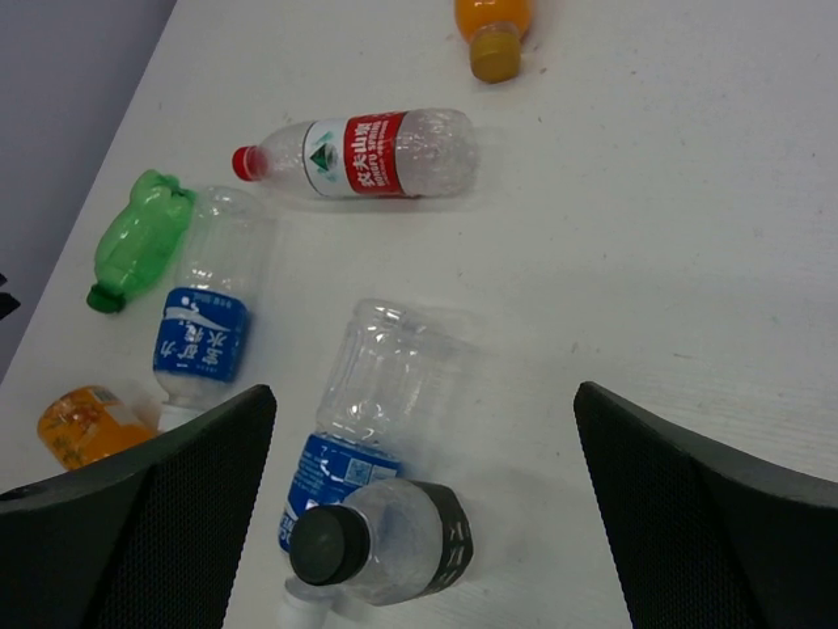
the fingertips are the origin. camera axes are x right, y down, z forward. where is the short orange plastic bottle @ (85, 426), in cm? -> -27.6, 6.6, 26.1
